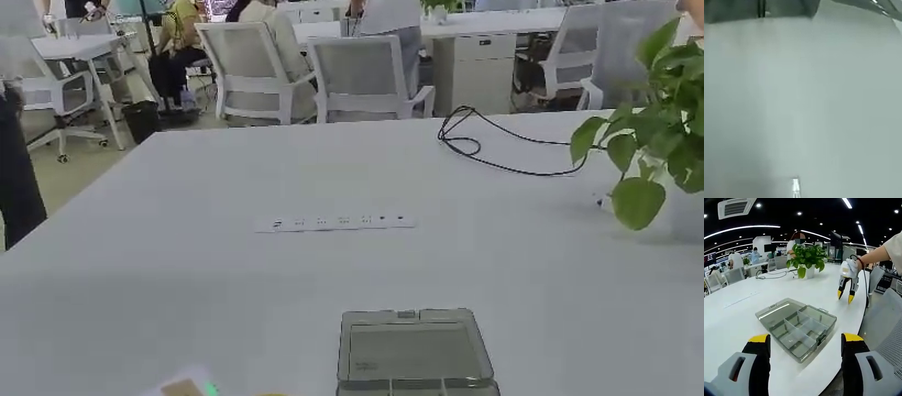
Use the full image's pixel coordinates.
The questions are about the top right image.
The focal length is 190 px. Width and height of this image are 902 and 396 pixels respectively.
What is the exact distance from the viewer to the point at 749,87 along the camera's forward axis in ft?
0.473

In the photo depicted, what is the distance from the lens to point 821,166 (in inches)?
5.05

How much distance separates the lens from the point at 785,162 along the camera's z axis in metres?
0.125

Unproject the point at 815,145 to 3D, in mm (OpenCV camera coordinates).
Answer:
(9, 32, 134)

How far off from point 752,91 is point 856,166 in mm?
96

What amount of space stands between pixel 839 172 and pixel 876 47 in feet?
0.458

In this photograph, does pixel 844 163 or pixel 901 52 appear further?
pixel 901 52

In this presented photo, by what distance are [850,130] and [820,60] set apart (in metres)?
0.066

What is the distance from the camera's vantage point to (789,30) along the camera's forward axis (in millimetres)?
180

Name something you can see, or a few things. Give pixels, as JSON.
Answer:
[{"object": "small clear strip", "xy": [795, 196]}]

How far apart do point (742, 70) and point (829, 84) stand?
0.232 ft

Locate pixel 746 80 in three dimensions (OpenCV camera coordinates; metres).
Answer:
(-0.043, -0.016, 0.147)

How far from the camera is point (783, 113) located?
14.0 cm

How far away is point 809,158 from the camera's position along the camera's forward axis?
0.129m

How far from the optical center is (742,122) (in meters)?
0.131

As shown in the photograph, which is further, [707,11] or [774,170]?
[707,11]

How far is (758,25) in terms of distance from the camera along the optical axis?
176 millimetres

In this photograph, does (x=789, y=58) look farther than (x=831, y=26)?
No
